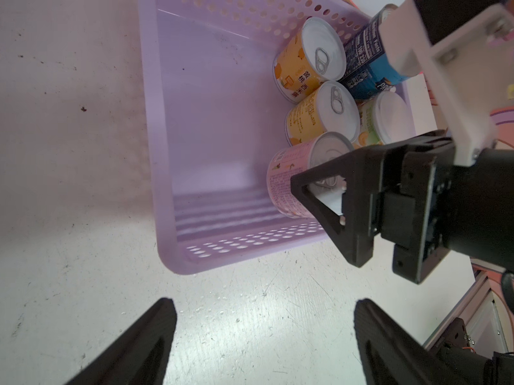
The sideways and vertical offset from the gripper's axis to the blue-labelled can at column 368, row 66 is 12.8 cm to the right and 9.5 cm up.
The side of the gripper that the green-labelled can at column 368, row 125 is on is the right.
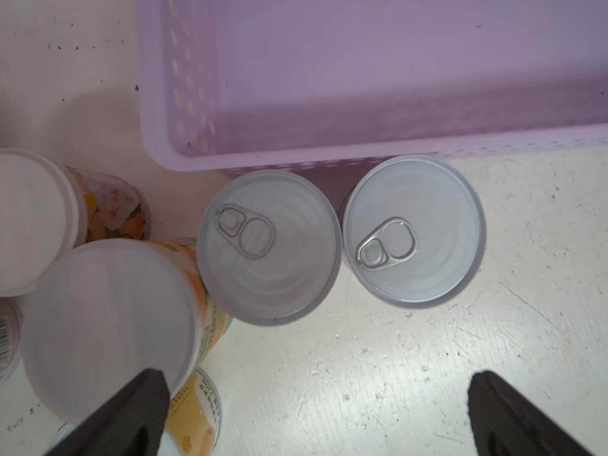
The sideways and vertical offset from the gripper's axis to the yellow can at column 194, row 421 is 6.8 cm to the left and 9.3 cm down.
